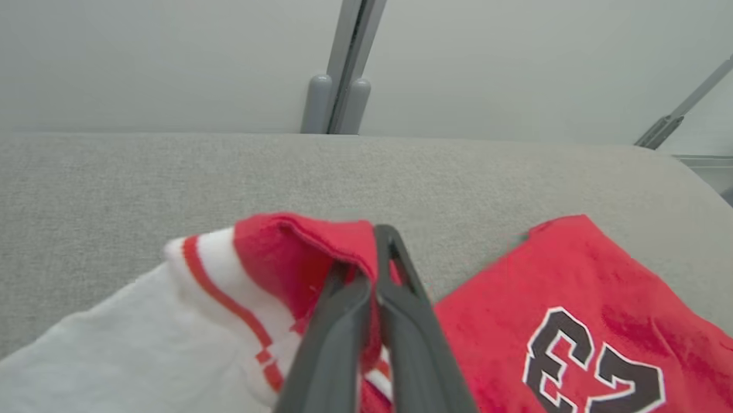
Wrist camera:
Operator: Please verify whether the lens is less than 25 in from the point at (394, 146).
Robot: yes
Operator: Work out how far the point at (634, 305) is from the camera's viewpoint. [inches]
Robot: 10.3 in
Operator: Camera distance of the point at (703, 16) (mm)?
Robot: 756 mm
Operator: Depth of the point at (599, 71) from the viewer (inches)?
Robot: 31.9 in
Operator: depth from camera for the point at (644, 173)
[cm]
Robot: 49.2 cm
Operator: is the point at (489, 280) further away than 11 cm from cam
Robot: yes
